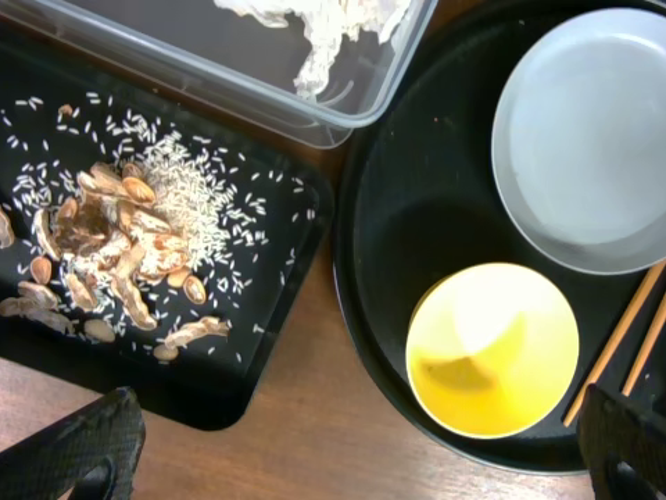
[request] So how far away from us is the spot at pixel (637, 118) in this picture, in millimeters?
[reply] Maybe 325 mm.
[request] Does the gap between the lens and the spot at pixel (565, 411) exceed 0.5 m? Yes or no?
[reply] No.
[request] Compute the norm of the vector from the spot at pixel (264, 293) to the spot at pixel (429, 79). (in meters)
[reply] My estimate is 0.194 m.
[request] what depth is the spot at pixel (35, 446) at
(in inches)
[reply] I'd estimate 2.8 in.
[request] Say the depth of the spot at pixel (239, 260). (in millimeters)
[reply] Estimated at 324 mm.
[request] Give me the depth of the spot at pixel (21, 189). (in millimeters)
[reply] I'd say 314 mm.
